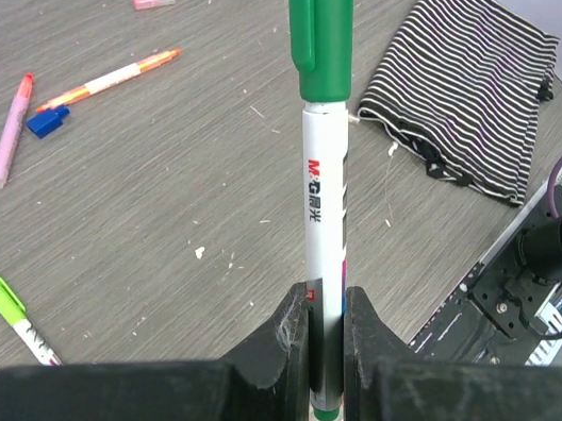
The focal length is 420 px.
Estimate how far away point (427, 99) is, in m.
0.467
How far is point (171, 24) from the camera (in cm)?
40.9
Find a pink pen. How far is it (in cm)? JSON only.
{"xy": [10, 131], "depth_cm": 33.0}
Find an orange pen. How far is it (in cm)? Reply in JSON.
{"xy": [115, 77], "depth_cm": 37.1}
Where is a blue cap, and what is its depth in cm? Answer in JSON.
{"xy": [49, 119], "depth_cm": 34.0}
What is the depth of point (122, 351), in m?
0.322
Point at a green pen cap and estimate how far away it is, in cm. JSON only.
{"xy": [318, 41], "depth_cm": 8.1}
